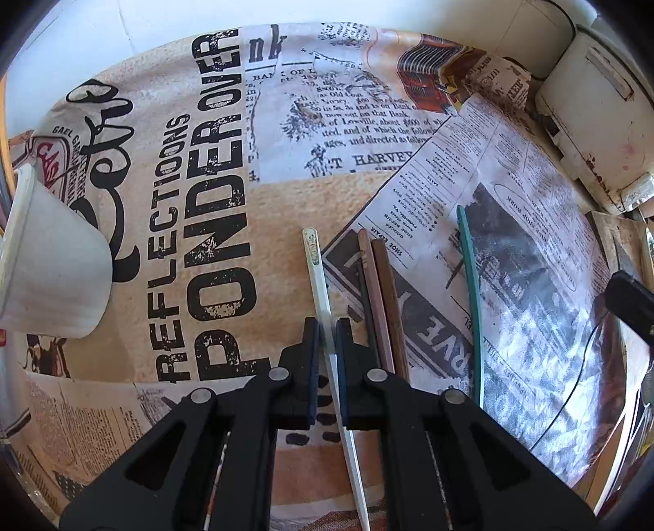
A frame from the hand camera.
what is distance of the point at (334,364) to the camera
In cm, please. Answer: Maybe 12.2 cm.
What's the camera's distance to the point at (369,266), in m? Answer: I'd say 0.137 m.
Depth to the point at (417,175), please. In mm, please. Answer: 164 mm from the camera.
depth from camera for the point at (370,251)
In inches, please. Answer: Approximately 5.5 in.
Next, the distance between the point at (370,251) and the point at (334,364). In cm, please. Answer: Just about 6.5 cm.
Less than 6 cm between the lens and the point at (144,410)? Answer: no
